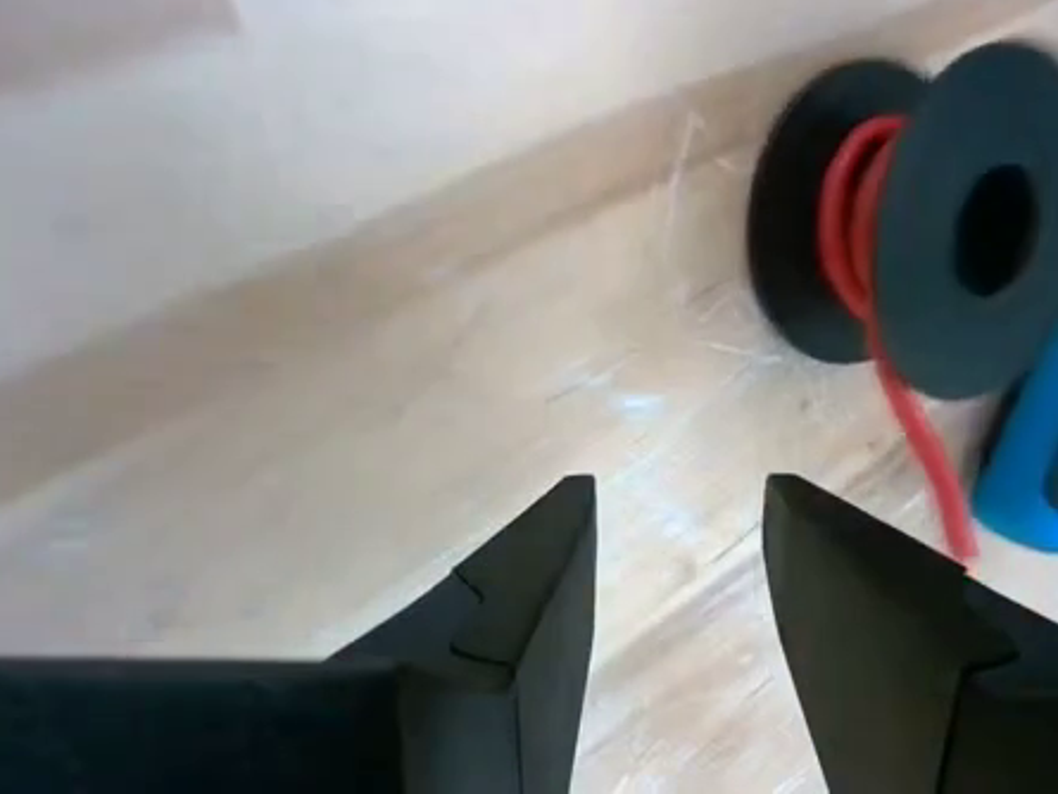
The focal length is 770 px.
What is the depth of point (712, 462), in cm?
16.9
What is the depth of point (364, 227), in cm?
11.2
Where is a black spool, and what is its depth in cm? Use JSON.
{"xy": [992, 198], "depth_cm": 14.8}
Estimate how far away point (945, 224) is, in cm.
13.5
